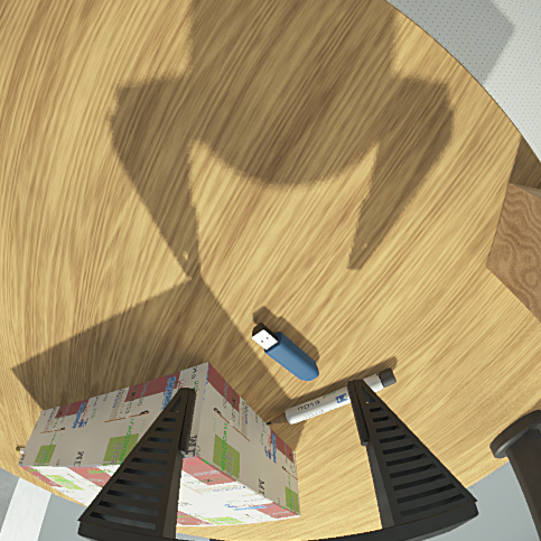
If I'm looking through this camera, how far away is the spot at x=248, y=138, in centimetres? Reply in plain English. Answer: The distance between the lens and the spot at x=248, y=138 is 11.6 cm.
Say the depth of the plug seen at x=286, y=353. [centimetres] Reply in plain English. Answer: Relative to the camera, the plug seen at x=286, y=353 sits at a depth of 16.1 cm.
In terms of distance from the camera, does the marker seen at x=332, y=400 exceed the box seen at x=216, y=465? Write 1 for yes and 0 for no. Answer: 1
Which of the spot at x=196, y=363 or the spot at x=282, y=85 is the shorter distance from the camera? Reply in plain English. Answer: From the camera's viewpoint, the closer of the spot at x=196, y=363 and the spot at x=282, y=85 is the spot at x=282, y=85.
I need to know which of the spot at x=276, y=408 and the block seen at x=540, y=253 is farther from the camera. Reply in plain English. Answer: Out of the spot at x=276, y=408 and the block seen at x=540, y=253, the one further from the camera is the spot at x=276, y=408.
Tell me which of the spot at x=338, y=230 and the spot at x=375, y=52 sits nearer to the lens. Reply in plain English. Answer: In the comparison between the spot at x=338, y=230 and the spot at x=375, y=52, the closer to the camera is the spot at x=375, y=52.
